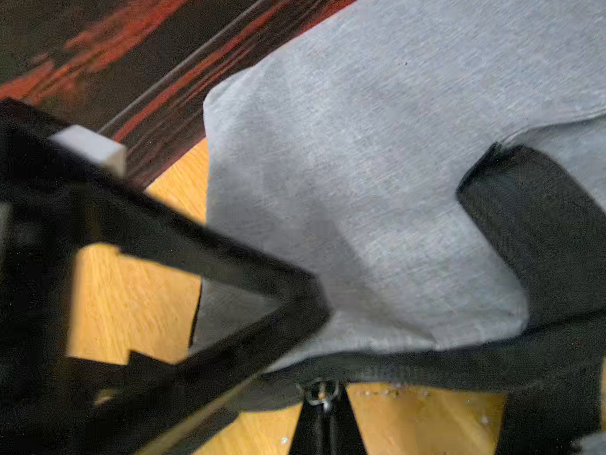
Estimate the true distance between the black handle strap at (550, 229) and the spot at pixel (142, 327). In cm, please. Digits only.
24.0
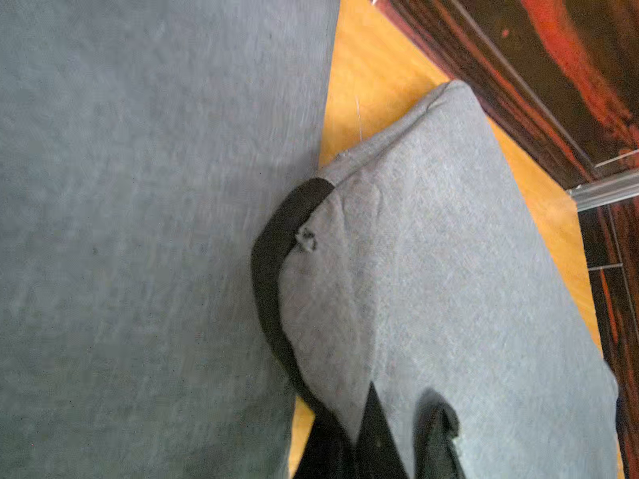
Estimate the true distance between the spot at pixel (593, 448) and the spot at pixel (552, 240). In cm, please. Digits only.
27.3
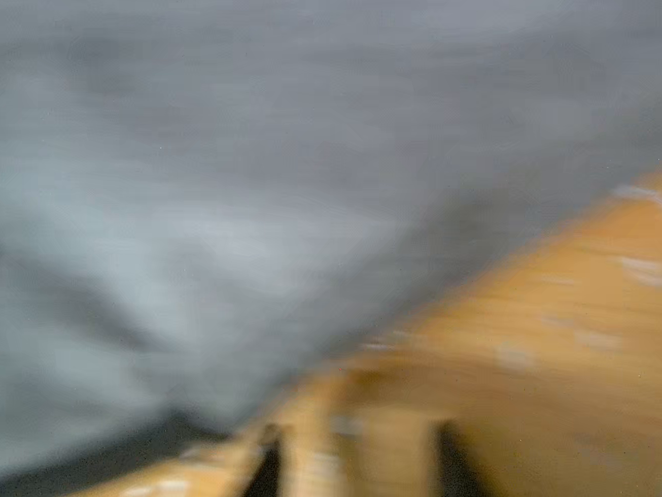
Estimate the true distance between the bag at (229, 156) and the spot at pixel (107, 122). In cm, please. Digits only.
4.6
